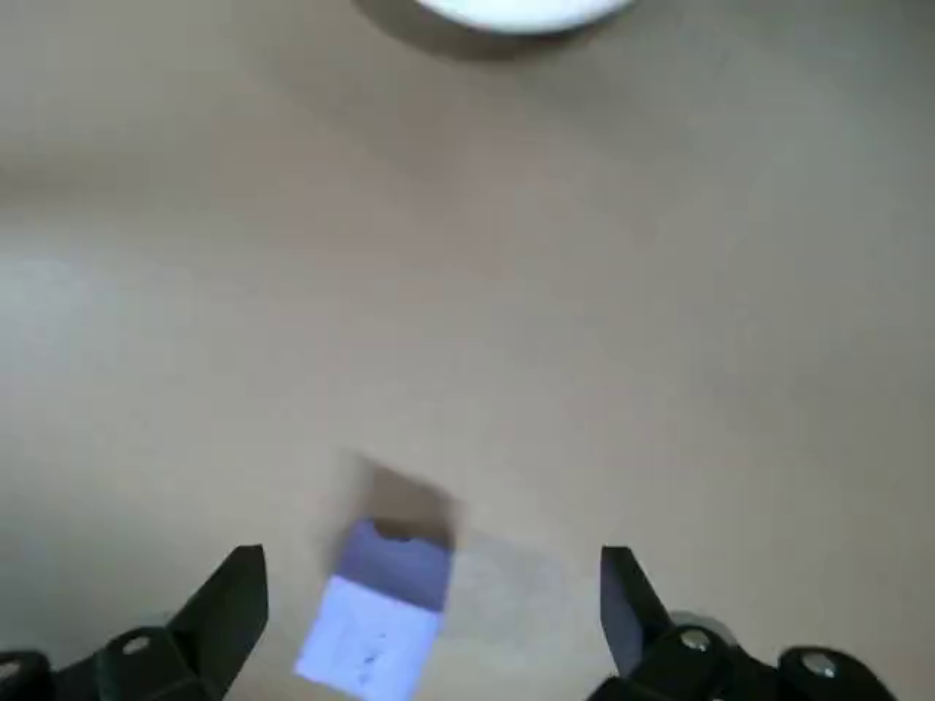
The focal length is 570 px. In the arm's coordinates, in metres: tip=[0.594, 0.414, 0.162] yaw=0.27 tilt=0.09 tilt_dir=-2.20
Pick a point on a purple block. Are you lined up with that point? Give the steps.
Purple block: pixel (383, 615)
Where the gripper would land: (474, 404)
Gap right in the image ~ -0.045 m
Gap up in the image ~ -0.100 m
Image right, in the arm's axes = (cos(yaw), sin(yaw)) = (cos(0.27), sin(0.27)) = (0.964, 0.267)
Image up, in the arm's axes = (-sin(yaw), cos(yaw)) = (-0.267, 0.964)
Move = gap right * image right + gap up * image up = -0.045 * (0.964, 0.267) + (-0.100) * (-0.267, 0.964) = (-0.017, -0.108) m
New position = tip + move = (0.594, 0.414) + (-0.017, -0.108) = (0.577, 0.306) m
Distance to move = sqrt((-0.017)**2 + (-0.108)**2) = 0.109 m
Lined up (within 0.02 m)? 0.109 >= 0.02, so no
